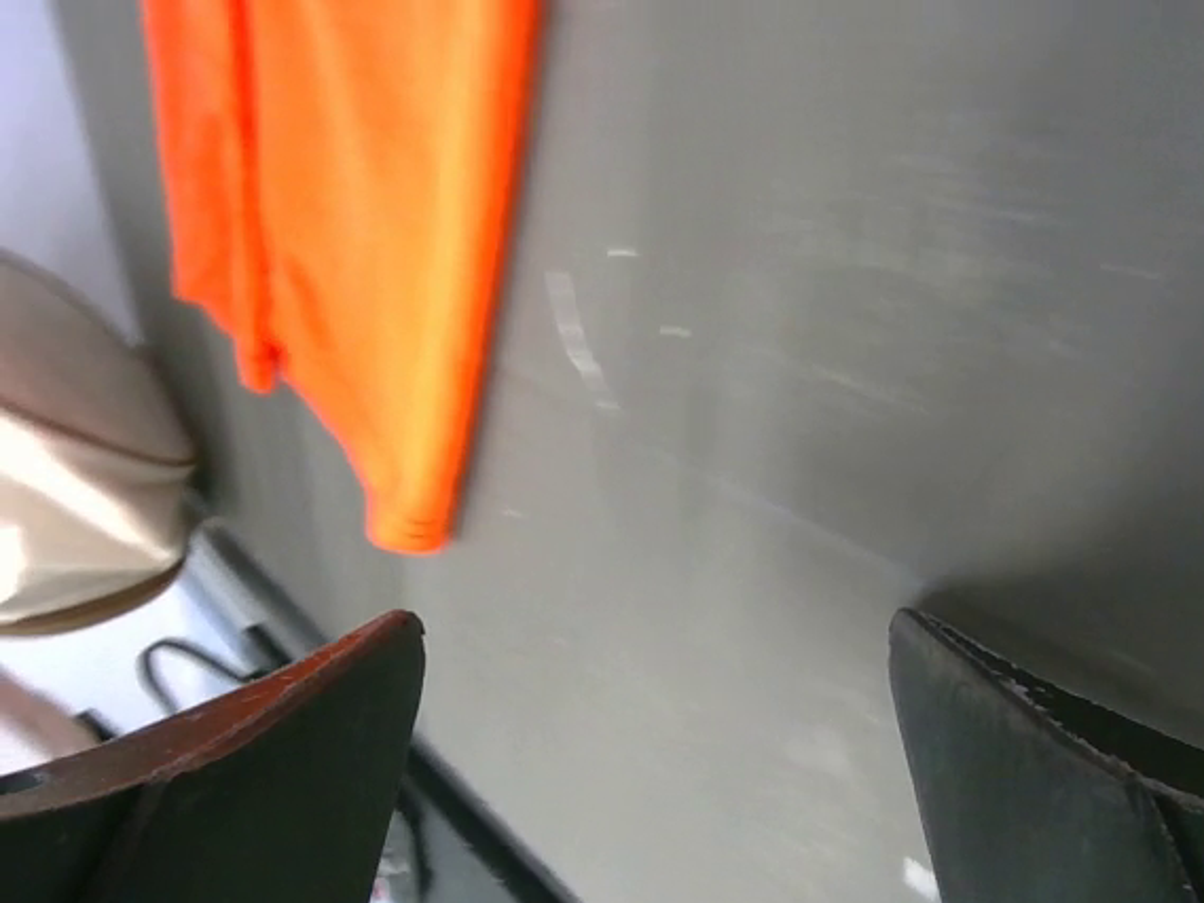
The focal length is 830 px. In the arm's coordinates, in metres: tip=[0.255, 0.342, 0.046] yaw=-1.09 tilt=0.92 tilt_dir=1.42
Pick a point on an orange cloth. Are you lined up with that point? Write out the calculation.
Orange cloth: pixel (341, 136)
Going straight down, the gripper lands at: (774, 572)
Error right in the picture ≈ -0.151 m
Error up in the picture ≈ 0.084 m
Picture right, in the arm's axes = (cos(yaw), sin(yaw)) = (cos(-1.09), sin(-1.09)) = (0.462, -0.887)
Picture up, in the arm's axes = (-sin(yaw), cos(yaw)) = (0.887, 0.462)
Move = error right · picture right + error up · picture up = -0.151 · (0.462, -0.887) + 0.084 · (0.887, 0.462) = (0.005, 0.173) m
New position = tip + move = (0.255, 0.342) + (0.005, 0.173) = (0.260, 0.515) m
Distance to move = √(0.005² + 0.173²) = 0.173 m
Lined up (within 0.02 m)? 0.173 ≥ 0.02, so no
